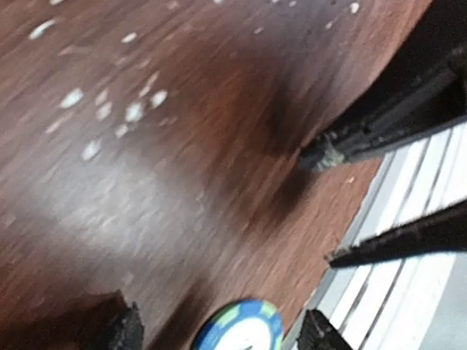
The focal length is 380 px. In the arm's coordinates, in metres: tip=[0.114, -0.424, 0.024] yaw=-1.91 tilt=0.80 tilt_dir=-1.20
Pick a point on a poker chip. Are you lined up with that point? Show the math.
Poker chip: pixel (235, 349)
Where the gripper would land if lowered vertically: (187, 309)
Offset right in the picture: about 0.017 m
Offset up in the picture: about -0.019 m
Picture right, in the arm's axes = (cos(yaw), sin(yaw)) = (cos(-1.91), sin(-1.91)) = (-0.333, -0.943)
Picture up, in the arm's axes = (-sin(yaw), cos(yaw)) = (0.943, -0.333)
Move = offset right * picture right + offset up * picture up = 0.017 * (-0.333, -0.943) + (-0.019) * (0.943, -0.333) = (-0.024, -0.010) m
Goal = tip + move = (0.114, -0.424) + (-0.024, -0.010) = (0.090, -0.434) m
Distance to move = sqrt((-0.024)^2 + (-0.010)^2) = 0.026 m
Lined up (within 0.02 m)? 0.026 >= 0.02, so no
